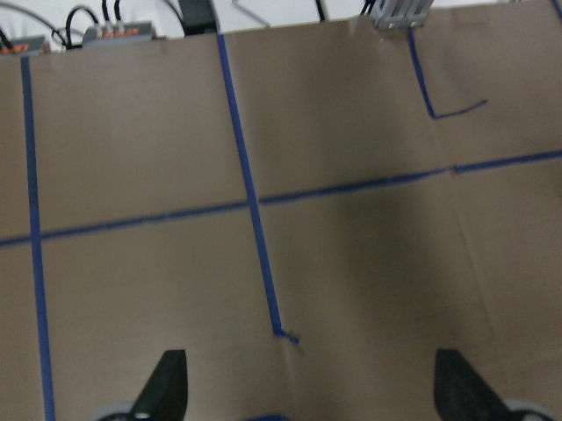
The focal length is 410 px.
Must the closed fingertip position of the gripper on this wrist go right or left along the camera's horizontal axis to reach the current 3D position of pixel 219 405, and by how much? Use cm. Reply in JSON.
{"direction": "left", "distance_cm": 7.8}

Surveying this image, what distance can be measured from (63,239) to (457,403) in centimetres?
42.7

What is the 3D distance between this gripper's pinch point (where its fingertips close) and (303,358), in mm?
291

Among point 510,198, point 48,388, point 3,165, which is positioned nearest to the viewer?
point 48,388

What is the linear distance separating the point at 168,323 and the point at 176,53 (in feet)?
1.016

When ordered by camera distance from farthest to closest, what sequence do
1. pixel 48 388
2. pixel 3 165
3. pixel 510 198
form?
pixel 510 198, pixel 3 165, pixel 48 388

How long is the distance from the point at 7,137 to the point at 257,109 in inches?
11.06

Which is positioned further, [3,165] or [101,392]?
[3,165]

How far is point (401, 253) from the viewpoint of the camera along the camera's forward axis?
1.507 feet

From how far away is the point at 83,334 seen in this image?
0.423 m

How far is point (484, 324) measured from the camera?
45.3cm

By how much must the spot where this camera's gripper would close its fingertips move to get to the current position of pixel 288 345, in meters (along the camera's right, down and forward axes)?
(-0.007, 0.085, 0.275)

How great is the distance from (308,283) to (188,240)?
5.51 inches

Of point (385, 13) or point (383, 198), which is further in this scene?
point (385, 13)

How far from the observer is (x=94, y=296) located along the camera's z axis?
43.0cm

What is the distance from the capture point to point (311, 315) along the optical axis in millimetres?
442

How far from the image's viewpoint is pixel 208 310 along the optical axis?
435 millimetres

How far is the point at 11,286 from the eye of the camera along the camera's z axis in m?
0.426

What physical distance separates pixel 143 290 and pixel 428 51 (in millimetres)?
440

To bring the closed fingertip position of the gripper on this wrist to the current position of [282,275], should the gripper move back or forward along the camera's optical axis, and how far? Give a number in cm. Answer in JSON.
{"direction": "forward", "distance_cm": 28.6}

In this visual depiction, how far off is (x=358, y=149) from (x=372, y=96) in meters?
0.069

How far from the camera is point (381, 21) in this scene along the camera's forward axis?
1.664 feet

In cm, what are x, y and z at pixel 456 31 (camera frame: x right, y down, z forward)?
(21.8, -22.9, 51.3)

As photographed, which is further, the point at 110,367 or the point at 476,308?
the point at 476,308

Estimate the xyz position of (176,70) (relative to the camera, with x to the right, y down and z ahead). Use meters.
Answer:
(-0.126, -0.167, 0.478)

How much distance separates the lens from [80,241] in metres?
0.438

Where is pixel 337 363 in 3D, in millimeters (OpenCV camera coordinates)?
(58, 162, 436)
